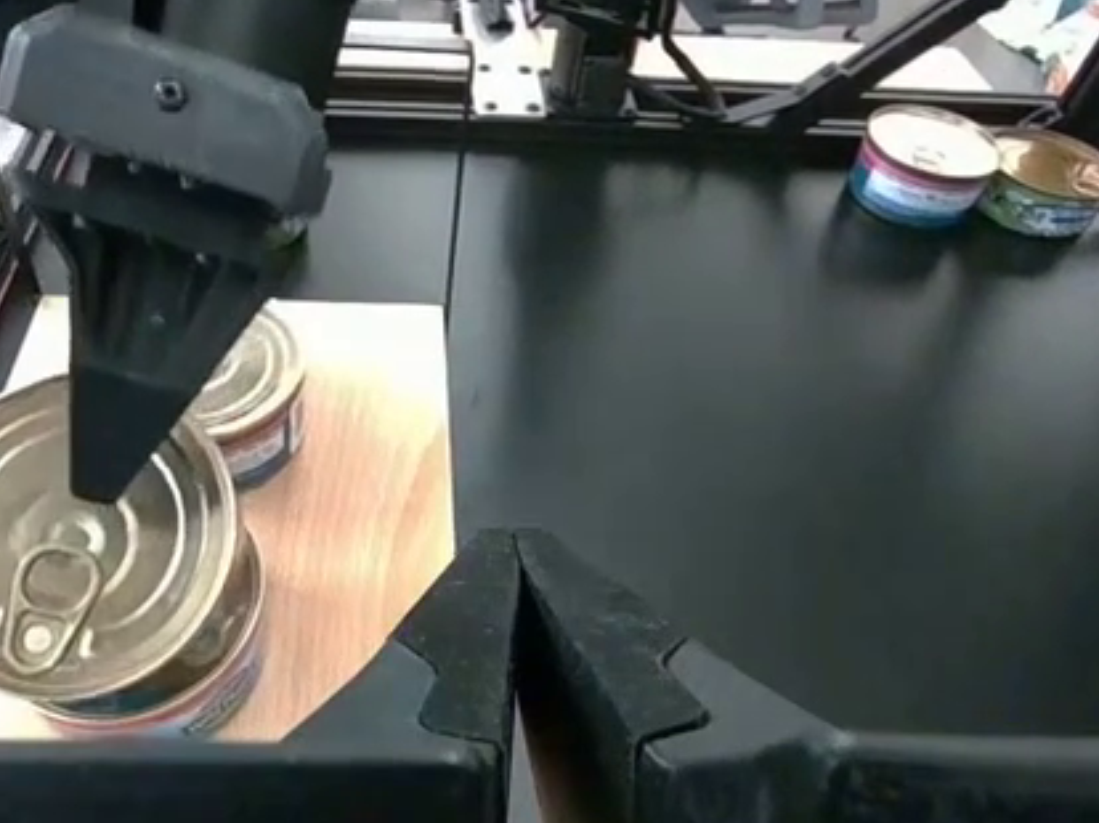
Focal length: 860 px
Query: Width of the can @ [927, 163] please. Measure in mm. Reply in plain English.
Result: The physical width of the can @ [927, 163] comes out to 78 mm.
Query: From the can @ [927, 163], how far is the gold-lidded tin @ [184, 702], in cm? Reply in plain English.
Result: The can @ [927, 163] and the gold-lidded tin @ [184, 702] are 55.1 cm apart.
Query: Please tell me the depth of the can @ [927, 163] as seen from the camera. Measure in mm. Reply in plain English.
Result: From the viewpoint of this photo, the can @ [927, 163] is 550 mm away.
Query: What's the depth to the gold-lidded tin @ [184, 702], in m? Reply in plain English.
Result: Measured from the camera, the gold-lidded tin @ [184, 702] is 0.248 m away.
